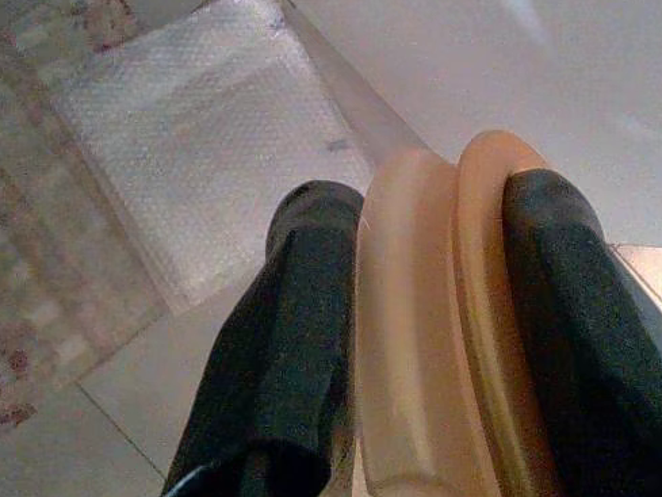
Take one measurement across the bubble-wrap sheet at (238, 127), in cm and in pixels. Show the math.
Actual size ≈ 28.6 cm
Opposite edges: (112, 199), (321, 81)
Apparent size = sqrt((321 - 112)^2 + (199 - 81)^2) = 240 px
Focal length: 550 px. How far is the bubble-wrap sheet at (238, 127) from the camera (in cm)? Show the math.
Distance from the camera = focal length * actual size / apparent size = 550 * 28.6 / 240 = 65.5 cm
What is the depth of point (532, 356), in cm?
6.5
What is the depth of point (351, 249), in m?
0.07
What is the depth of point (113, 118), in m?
0.65
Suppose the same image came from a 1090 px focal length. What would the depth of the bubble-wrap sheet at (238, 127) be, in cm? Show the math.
Distance from the camera = focal length * actual size / apparent size = 1090 * 28.6 / 240 = 129.9 cm
